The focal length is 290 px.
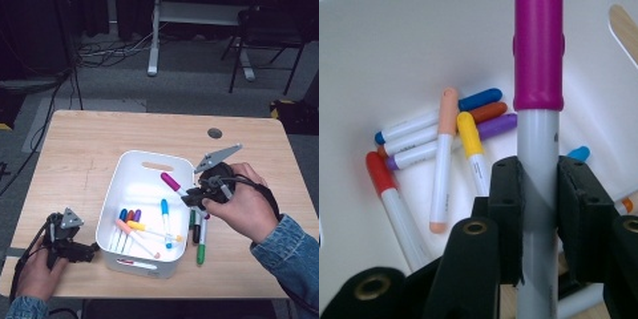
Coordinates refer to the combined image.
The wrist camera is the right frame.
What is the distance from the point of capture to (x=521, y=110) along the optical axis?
0.10 m

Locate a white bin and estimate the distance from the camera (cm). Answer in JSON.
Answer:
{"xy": [363, 60], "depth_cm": 23.2}

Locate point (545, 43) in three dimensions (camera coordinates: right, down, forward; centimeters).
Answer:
(2.2, -3.8, 9.1)

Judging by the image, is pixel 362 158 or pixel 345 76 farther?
pixel 362 158

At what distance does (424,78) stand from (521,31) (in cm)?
19.0

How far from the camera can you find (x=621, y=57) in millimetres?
214

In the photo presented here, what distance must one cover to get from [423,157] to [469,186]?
5.2cm

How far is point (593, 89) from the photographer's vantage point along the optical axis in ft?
0.86

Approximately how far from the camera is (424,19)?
0.22m

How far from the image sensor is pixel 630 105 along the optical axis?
223 mm

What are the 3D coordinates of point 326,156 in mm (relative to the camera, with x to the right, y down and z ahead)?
(-117, -3, 238)

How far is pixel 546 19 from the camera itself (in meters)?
0.09

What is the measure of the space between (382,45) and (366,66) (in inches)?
0.89

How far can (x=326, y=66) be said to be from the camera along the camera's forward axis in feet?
0.73

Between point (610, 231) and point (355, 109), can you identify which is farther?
point (355, 109)

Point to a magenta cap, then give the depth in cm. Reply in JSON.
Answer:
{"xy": [537, 60], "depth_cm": 9.2}

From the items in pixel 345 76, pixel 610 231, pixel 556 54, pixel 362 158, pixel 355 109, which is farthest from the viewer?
pixel 362 158

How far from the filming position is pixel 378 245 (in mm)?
248

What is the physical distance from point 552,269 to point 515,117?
20.1cm
